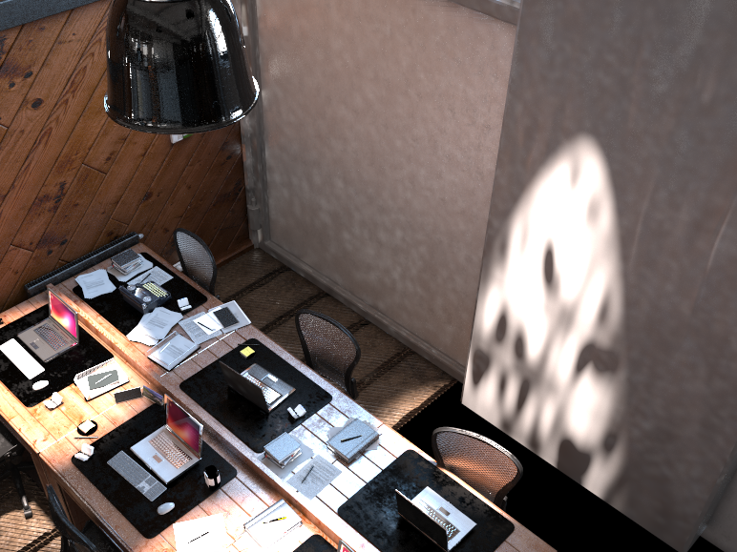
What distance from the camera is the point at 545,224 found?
5.10 metres

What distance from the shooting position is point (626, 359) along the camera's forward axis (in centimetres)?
513

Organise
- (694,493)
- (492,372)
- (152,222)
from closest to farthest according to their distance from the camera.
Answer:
(694,493) → (492,372) → (152,222)

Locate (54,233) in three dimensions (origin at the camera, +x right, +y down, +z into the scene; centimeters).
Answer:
(-239, -33, 644)

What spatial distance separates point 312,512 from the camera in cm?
490

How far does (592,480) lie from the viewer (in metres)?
5.85

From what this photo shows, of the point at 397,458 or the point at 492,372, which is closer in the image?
the point at 397,458

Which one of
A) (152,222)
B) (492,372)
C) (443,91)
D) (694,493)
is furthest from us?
(152,222)

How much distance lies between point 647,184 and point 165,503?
328 cm

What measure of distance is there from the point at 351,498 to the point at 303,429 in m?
0.63

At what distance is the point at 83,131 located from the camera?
622cm

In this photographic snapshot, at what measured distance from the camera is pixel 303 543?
190 inches

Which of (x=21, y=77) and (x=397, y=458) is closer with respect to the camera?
(x=397, y=458)

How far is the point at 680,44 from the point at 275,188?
168 inches

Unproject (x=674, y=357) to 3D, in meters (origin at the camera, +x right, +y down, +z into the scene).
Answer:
(1.75, 0.47, 4.86)

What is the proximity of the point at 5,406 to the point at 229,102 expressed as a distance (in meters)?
4.04

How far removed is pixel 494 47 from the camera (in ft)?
17.1

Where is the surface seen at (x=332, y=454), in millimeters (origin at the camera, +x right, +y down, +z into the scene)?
(-228, 1136, 5345)

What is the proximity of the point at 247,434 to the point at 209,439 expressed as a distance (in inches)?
9.7

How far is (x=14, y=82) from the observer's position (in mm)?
5651

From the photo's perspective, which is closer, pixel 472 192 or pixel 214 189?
pixel 472 192

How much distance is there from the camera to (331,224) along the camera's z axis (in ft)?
23.8

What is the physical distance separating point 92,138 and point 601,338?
12.8 feet
